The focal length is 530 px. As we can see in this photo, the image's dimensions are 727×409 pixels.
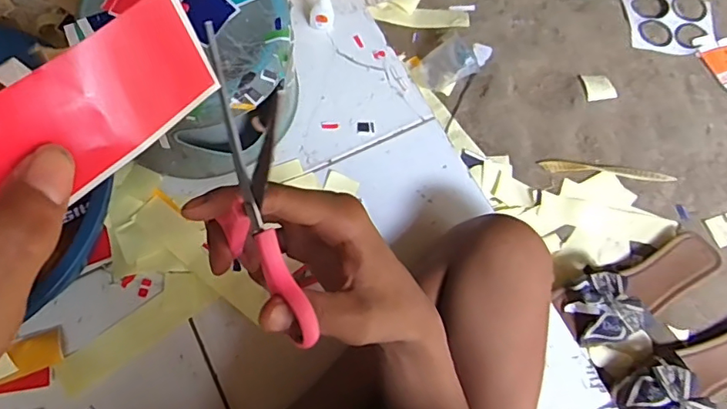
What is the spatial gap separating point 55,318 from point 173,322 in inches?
5.50

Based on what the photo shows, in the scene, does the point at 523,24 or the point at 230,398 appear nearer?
the point at 230,398

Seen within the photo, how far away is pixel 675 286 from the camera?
0.753 meters

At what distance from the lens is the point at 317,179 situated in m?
0.675

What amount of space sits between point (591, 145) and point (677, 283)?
23.1 centimetres

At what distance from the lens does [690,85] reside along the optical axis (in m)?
0.924

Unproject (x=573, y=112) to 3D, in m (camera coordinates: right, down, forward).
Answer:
(0.323, -0.145, 0.875)

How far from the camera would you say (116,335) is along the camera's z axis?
0.584 metres

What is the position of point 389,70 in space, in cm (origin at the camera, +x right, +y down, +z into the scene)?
(3.3, -18.6, 74.1)

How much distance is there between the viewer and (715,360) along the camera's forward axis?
759mm

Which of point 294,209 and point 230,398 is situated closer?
point 294,209

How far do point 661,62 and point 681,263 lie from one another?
354 millimetres

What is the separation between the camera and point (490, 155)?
2.741 ft

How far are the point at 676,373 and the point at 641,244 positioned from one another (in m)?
0.183

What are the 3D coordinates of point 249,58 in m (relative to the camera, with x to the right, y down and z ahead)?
(-0.118, -0.149, 0.530)

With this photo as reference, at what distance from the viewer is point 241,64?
0.528 meters

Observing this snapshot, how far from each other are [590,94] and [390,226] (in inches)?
16.97

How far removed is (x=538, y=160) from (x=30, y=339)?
736mm

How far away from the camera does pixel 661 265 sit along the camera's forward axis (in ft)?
2.491

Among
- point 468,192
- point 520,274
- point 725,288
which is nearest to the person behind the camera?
point 520,274

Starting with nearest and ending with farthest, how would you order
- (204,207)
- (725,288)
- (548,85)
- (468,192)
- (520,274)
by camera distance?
(204,207) → (520,274) → (468,192) → (725,288) → (548,85)

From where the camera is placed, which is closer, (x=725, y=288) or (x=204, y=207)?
(x=204, y=207)

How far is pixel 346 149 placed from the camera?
69.9cm
